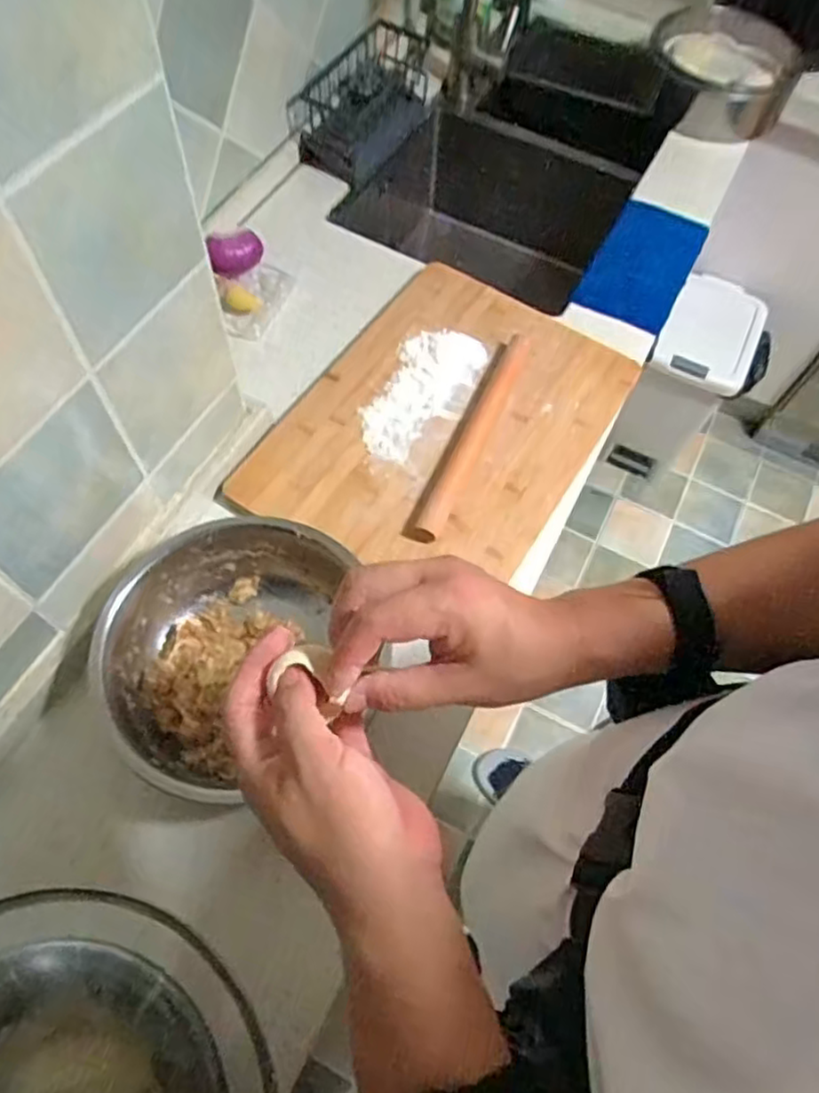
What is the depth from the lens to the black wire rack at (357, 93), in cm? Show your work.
Opposite edges: (428, 39), (303, 163)
Physical size across the line of sight ≈ 27.2 cm
Apparent size = √((428 − 303)² + (163 − 39)²) = 176 px
Focal length ≈ 690 px
Distance from the camera = focal length × physical size ÷ apparent size = 690 × 27.2 ÷ 176 = 106.6 cm
